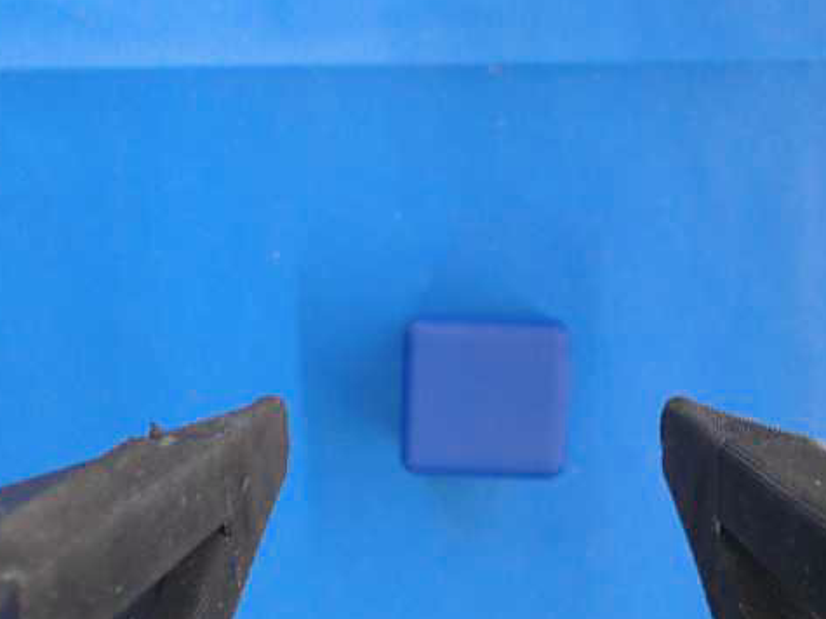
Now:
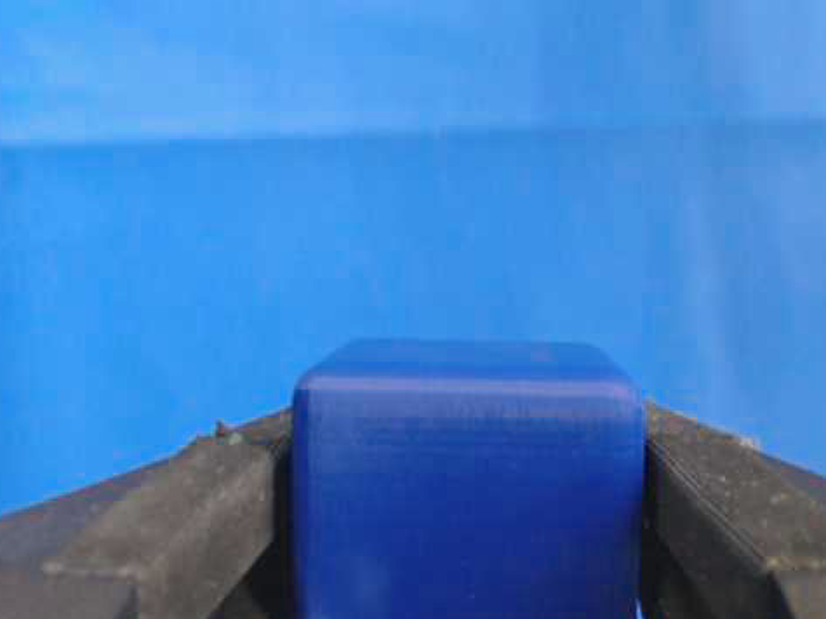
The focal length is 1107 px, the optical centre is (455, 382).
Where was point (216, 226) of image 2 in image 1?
[216, 180]
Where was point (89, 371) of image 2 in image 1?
[66, 353]
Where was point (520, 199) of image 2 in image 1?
[591, 157]
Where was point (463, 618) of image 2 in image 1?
out of view
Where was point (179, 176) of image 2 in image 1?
[170, 115]
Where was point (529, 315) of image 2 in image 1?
[594, 302]
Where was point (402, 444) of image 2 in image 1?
moved
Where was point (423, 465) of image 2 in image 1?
moved
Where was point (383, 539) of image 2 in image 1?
moved
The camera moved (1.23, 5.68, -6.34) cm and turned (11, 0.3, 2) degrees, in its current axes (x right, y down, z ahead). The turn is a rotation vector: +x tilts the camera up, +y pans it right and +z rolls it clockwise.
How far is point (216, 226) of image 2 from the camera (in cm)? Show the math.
Match in image 1: (216, 180)
Lens distortion: small
Corrected for the turn = (216, 180) rotated by (-11, -0.3, -2) degrees = (211, 403)
Shift in y = 403 - 226 = 177 px
Pixels from centre = 403 - 382 = 21 px
Depth = (focal length · move down - pixels from centre · move ahead) / shift = (1107 · 5.68 - 21 · (-6.34)) / 177 = (6287.76 - (-133.14)) / 177 = 6420.9 / 177 = 36.3 cm
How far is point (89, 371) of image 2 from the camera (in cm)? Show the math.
Match in image 1: (66, 353)
Lens distortion: small
Corrected for the turn = (66, 353) rotated by (-11, -0.3, -2) degrees = (57, 581)
Shift in y = 581 - 371 = 210 px
Pixels from centre = 581 - 382 = 199 px
Depth = (focal length · move down - pixels from centre · move ahead) / shift = (1107 · 5.68 - 199 · (-6.34)) / 210 = (6287.76 - (-1261.66)) / 210 = 7549.42 / 210 = 35.9 cm
